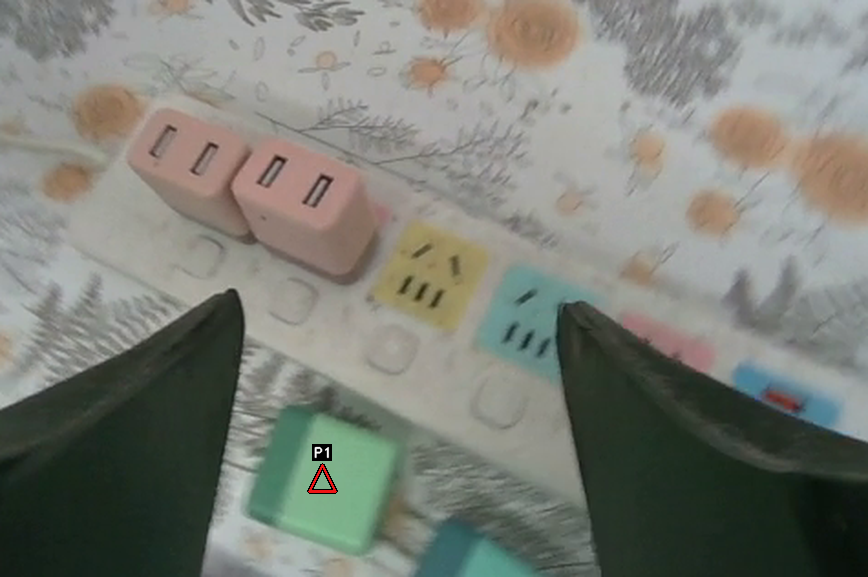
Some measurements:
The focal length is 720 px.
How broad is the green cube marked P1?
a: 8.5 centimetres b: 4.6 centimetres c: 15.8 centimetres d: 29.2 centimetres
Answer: b: 4.6 centimetres
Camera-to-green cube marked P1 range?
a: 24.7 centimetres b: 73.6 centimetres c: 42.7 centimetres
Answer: a: 24.7 centimetres
